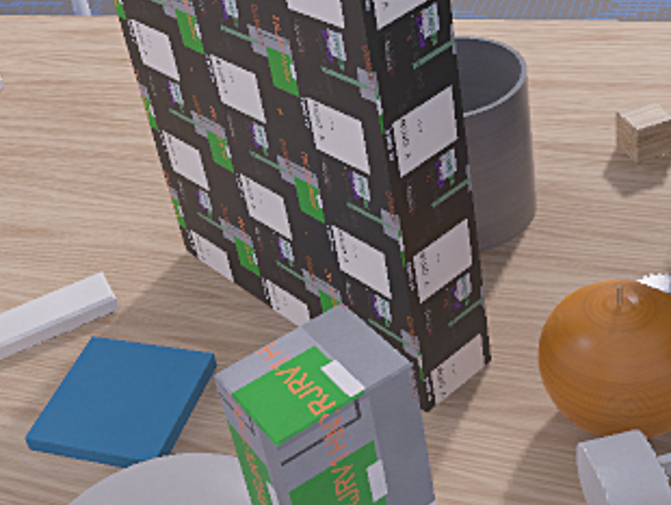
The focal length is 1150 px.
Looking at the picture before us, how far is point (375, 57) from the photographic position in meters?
0.46

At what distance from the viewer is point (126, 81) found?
2.983ft

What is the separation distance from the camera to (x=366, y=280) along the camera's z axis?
22.13 inches

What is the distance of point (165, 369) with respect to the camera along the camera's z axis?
2.057ft

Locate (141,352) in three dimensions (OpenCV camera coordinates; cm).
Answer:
(-10.8, 5.6, 64.1)

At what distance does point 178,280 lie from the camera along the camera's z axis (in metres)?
0.70

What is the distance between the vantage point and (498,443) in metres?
0.57

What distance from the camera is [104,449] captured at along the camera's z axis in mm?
588

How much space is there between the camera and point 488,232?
2.205ft

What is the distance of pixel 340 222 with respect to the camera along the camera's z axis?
0.55m
